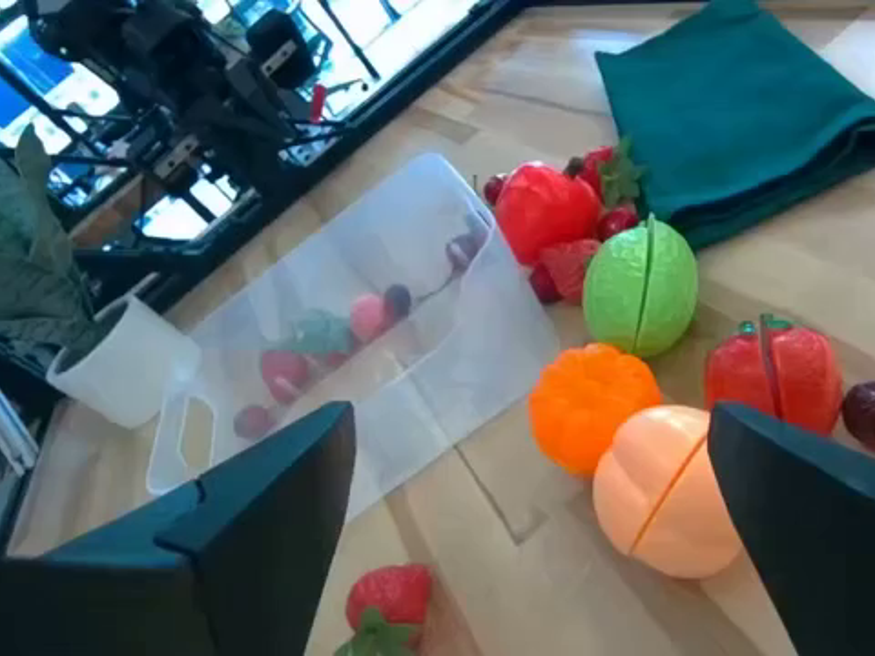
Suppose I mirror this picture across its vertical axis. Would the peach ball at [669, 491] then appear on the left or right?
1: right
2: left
2
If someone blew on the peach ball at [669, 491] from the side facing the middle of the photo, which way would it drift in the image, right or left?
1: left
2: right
2
